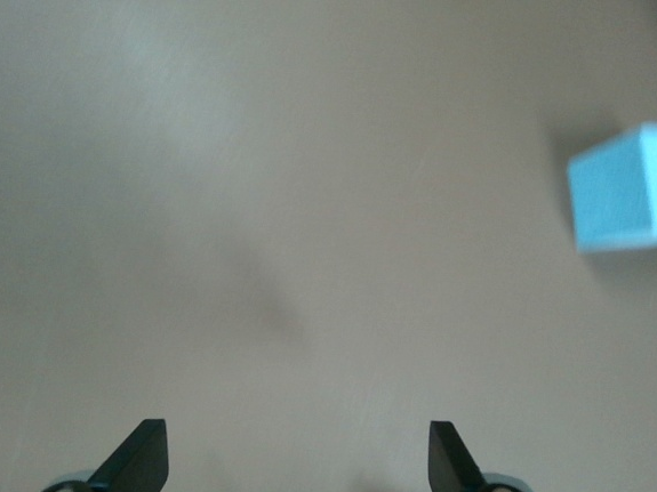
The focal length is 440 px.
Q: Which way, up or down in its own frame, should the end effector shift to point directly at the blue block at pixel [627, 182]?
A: up
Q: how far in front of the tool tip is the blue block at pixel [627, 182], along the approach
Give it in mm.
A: roughly 106 mm
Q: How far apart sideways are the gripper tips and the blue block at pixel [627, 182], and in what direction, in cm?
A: 18.9 cm to the right
